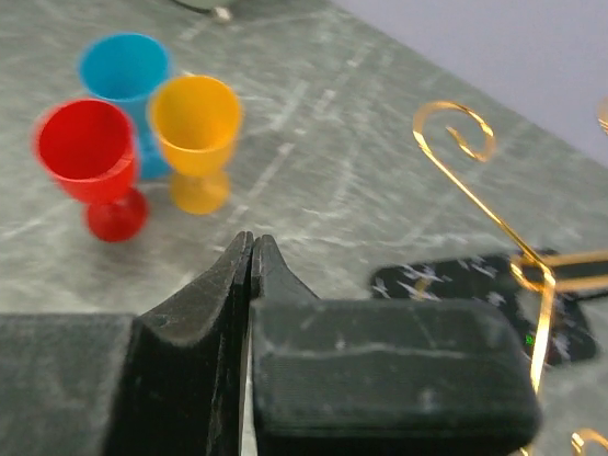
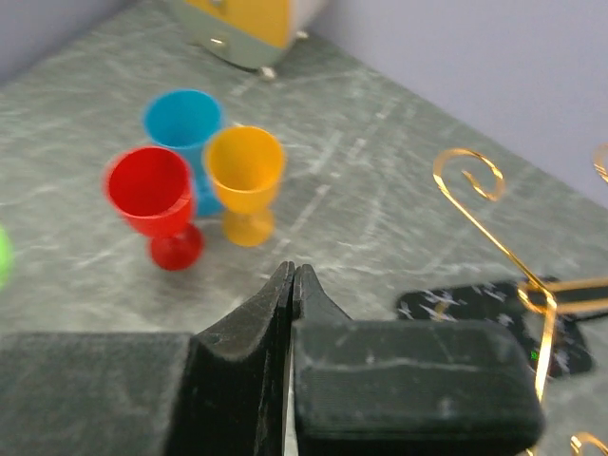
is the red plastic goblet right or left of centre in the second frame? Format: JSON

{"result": "left"}

